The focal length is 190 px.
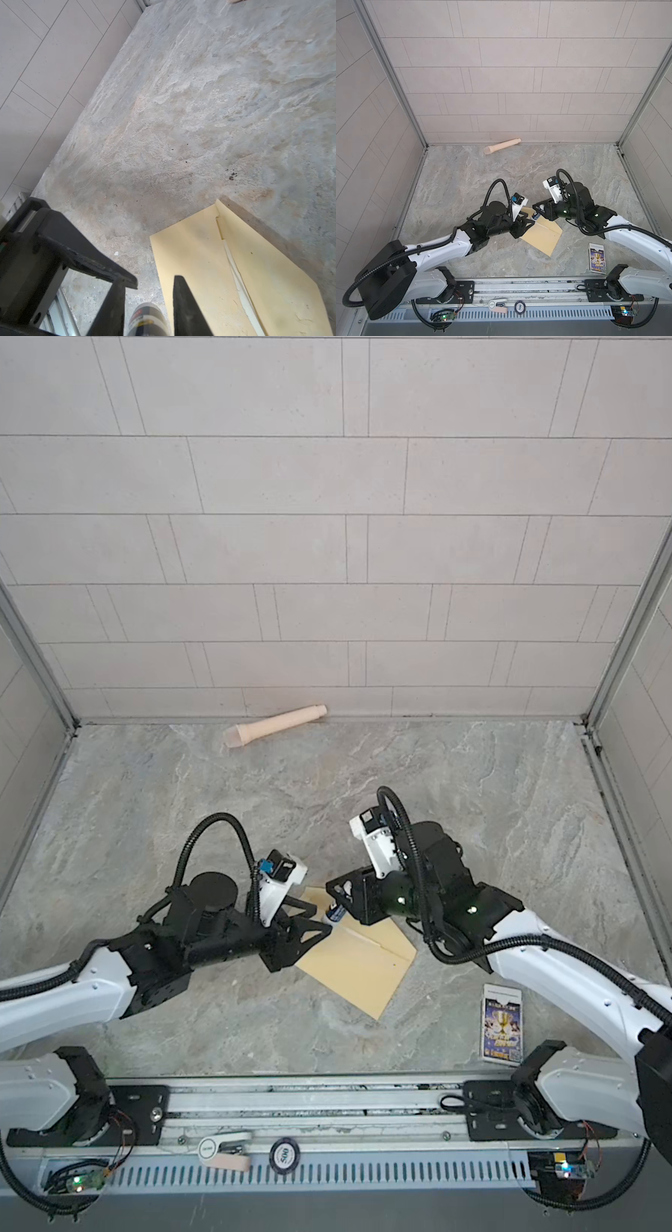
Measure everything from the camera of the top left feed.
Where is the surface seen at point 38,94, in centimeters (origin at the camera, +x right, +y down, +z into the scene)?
(-40.0, -21.0, 54.8)

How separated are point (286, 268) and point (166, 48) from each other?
0.483 metres

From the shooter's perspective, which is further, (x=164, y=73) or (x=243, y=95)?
(x=164, y=73)

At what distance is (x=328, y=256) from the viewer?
7.68 inches

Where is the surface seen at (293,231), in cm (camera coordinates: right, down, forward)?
(13.2, 6.5, 21.5)

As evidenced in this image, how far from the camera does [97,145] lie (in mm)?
470

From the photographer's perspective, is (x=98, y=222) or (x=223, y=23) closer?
(x=98, y=222)

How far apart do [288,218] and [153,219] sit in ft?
0.578

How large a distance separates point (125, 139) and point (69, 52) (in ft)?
1.242

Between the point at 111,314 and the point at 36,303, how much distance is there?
117 mm

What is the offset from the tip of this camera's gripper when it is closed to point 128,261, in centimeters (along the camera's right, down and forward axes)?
(-5.3, 8.5, 20.1)

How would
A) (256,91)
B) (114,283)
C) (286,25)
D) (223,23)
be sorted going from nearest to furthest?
(114,283), (256,91), (286,25), (223,23)

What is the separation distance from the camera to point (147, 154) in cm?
36.9

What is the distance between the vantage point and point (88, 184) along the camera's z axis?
422 mm

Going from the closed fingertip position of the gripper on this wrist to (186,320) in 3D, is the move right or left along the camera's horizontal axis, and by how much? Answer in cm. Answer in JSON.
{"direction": "right", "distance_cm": 1.9}

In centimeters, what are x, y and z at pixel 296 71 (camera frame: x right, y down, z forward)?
(17.4, -12.3, 29.4)

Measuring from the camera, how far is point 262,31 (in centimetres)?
35.5

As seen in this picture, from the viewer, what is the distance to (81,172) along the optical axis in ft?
1.499

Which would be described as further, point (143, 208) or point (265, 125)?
point (143, 208)

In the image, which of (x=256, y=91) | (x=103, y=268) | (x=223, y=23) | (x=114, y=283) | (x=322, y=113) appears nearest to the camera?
(x=114, y=283)

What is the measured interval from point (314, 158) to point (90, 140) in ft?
1.513

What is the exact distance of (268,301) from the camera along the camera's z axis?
19.7cm

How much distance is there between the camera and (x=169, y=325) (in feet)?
0.736

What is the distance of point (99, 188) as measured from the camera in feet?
1.305

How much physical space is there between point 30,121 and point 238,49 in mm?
585

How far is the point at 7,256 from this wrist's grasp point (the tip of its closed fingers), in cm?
9.1

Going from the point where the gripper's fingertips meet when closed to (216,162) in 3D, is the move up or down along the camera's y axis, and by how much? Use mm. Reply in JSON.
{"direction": "up", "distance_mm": 62}
